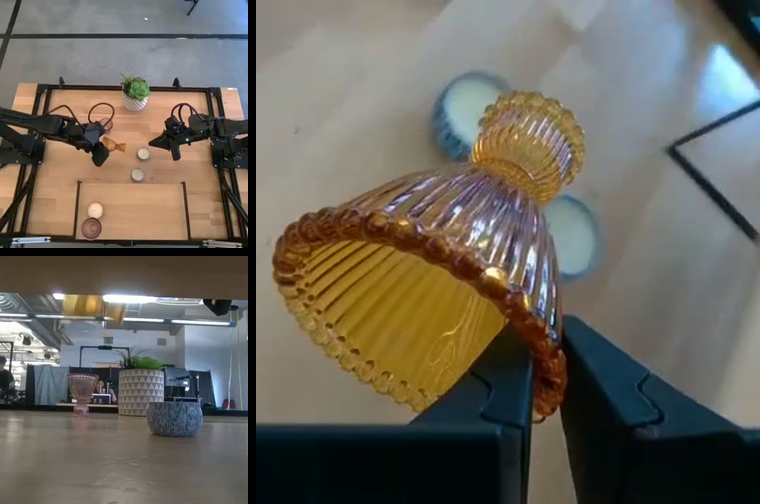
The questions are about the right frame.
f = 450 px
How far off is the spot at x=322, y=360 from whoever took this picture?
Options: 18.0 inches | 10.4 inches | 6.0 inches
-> 10.4 inches
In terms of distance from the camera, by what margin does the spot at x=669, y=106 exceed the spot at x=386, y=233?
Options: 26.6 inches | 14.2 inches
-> 14.2 inches
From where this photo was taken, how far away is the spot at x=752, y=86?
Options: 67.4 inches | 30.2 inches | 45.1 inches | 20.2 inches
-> 20.2 inches
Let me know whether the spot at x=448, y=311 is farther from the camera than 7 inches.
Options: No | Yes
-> No
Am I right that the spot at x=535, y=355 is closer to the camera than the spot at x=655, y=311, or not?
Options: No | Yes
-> Yes
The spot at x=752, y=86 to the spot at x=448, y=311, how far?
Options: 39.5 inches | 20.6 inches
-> 20.6 inches
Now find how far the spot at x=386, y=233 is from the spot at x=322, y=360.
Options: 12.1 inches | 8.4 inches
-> 8.4 inches
